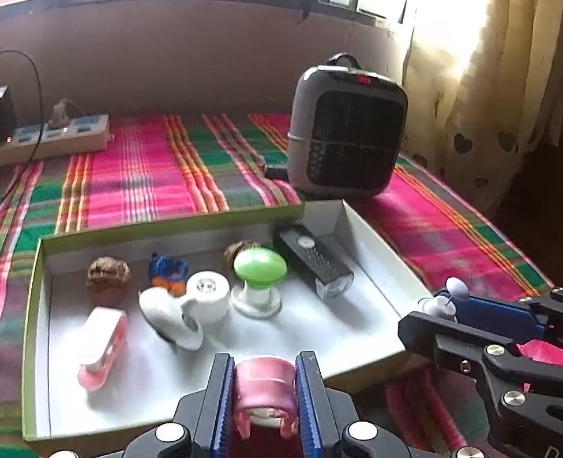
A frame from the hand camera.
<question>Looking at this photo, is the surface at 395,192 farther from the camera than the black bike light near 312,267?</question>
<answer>Yes</answer>
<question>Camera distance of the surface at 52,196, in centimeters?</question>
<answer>Approximately 30.1 centimeters.</answer>
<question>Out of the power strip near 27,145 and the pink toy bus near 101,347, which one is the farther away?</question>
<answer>My answer is the power strip.</answer>
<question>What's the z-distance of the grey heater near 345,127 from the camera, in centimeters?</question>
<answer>Roughly 32.8 centimeters from the viewpoint.</answer>
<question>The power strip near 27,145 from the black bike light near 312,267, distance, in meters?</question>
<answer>It's about 0.376 meters.</answer>
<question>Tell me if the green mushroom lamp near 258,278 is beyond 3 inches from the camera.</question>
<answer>Yes</answer>
